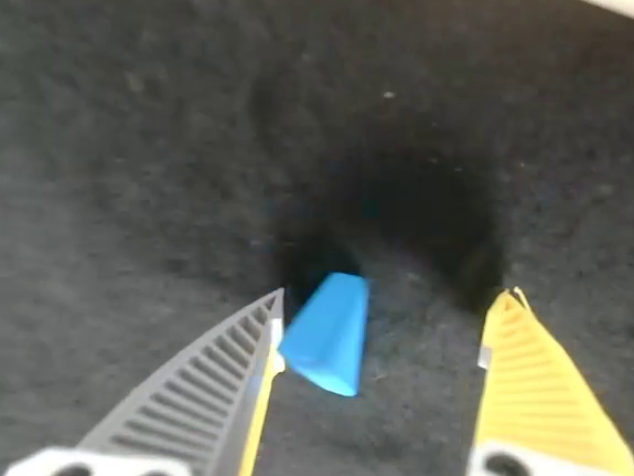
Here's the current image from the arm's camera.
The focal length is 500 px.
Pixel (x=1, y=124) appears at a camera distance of 103 mm.
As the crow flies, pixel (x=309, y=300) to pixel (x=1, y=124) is 76 mm.
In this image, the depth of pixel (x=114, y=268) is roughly 117 mm.
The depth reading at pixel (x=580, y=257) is 115 mm.
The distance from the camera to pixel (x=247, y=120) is 102 mm.
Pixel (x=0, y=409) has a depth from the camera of 137 mm.
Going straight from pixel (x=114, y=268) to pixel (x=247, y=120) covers 48 mm.
